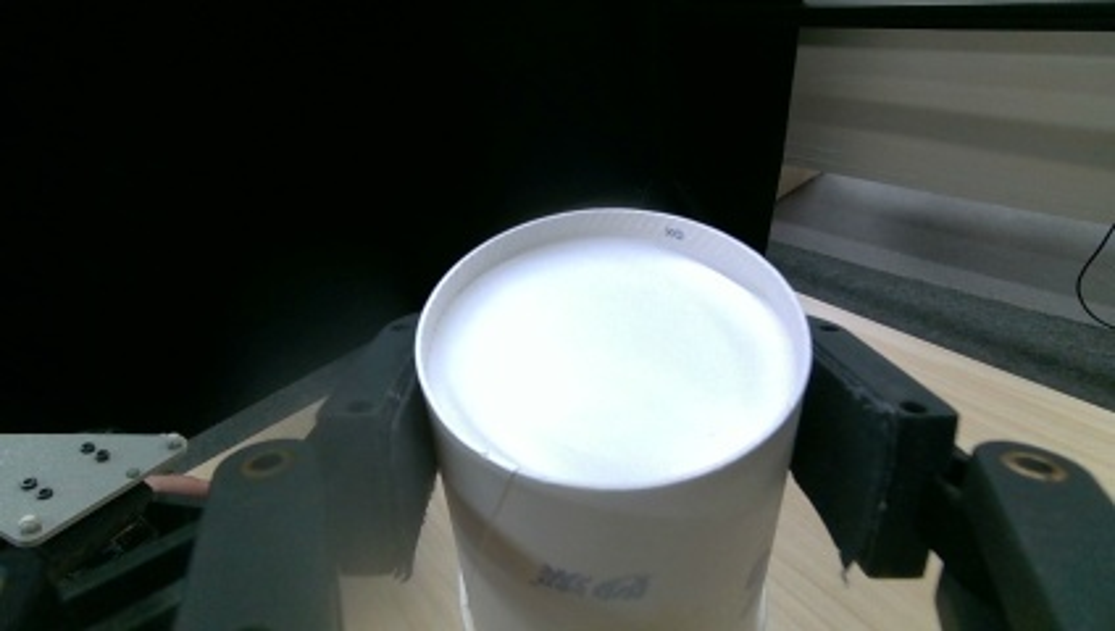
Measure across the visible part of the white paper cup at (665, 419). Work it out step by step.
Physical span ≈ 4.6 cm
Opposite edges: (435, 419), (795, 419)
Apparent span = 795 − 435 = 360 px
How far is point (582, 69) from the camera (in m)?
0.892
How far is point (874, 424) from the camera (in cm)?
7.3
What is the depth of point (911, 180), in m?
1.526
